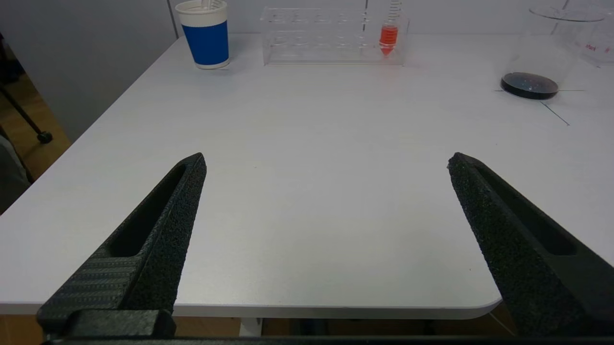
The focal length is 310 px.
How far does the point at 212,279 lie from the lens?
0.227 metres

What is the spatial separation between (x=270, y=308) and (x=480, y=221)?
0.158 m

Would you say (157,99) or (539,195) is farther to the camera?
(157,99)

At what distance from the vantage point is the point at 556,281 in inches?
2.62

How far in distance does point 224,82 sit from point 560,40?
0.452 m

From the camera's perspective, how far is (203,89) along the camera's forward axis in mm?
462

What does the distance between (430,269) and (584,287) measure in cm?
17.9

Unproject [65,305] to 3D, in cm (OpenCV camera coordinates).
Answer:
(-4.7, 2.7, 6.1)

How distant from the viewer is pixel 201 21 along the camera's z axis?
0.462 m

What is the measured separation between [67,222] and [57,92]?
2.537ft

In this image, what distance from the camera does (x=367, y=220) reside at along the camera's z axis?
269 millimetres

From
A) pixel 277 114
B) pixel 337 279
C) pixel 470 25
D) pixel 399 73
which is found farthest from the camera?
pixel 470 25

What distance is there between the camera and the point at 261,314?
21.3 centimetres

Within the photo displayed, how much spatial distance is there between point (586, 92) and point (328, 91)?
376mm

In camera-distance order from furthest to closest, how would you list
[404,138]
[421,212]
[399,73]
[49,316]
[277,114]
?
[399,73] → [277,114] → [404,138] → [421,212] → [49,316]

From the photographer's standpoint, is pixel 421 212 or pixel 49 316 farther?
pixel 421 212

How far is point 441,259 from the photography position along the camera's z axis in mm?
238

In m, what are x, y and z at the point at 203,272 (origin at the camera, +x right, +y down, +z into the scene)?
(-0.075, 0.077, 0.231)

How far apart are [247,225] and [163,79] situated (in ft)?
1.140

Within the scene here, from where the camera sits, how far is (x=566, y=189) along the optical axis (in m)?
0.295

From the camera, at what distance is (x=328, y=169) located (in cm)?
32.0

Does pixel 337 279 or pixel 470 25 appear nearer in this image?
pixel 337 279

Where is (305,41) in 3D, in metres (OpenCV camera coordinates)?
(0.003, -0.219, 0.525)
